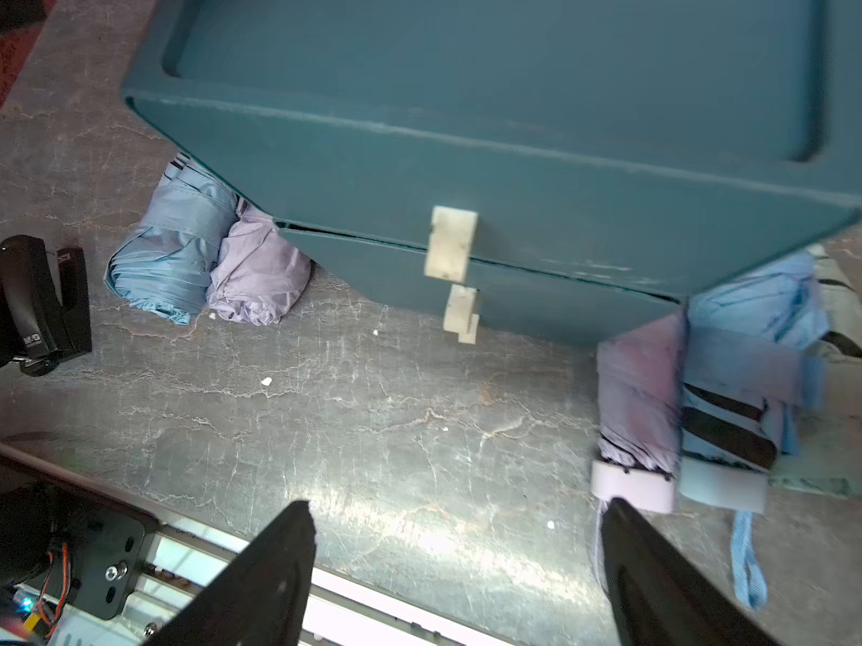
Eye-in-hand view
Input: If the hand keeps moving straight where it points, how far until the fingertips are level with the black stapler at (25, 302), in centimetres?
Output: 21.0 cm
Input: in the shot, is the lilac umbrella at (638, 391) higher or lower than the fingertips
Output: higher
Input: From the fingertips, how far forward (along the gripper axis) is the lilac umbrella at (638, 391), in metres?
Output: 0.139 m
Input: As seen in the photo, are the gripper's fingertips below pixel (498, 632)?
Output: no
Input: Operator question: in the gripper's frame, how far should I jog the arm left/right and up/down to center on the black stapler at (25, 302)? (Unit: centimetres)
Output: 36.0 cm left, 3.8 cm down
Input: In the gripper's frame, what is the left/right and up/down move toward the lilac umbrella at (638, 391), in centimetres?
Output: 12.6 cm right, 6.5 cm down
